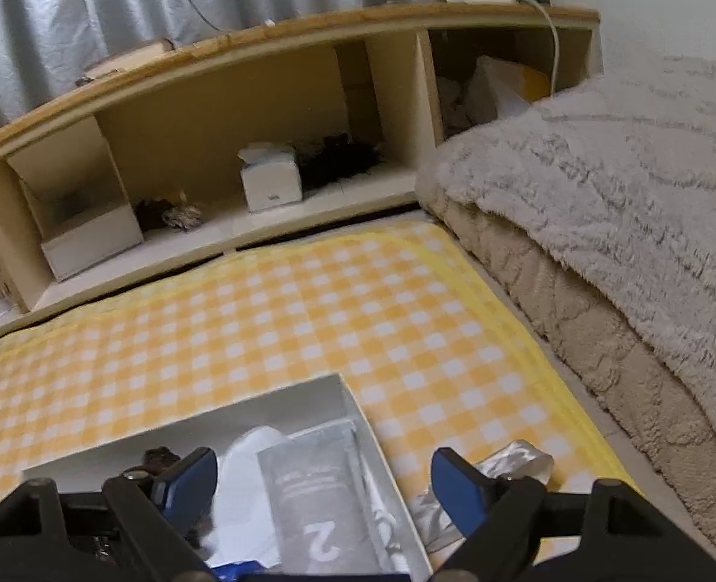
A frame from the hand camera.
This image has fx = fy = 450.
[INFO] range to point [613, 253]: 12.5 in
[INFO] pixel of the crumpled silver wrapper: [511, 462]
